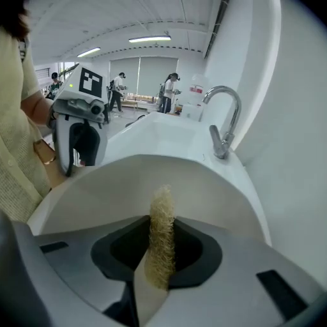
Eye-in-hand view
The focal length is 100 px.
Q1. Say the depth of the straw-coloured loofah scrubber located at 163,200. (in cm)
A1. It's roughly 10.3 cm from the lens.

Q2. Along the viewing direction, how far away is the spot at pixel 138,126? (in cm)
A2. About 50.1 cm from the camera.

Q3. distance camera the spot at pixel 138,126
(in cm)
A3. That's 49.6 cm.

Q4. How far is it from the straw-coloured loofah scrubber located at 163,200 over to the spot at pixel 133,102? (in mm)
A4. The distance is about 4525 mm.

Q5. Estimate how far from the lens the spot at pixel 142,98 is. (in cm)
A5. It's about 371.0 cm away.

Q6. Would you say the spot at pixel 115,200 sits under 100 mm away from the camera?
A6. Nope

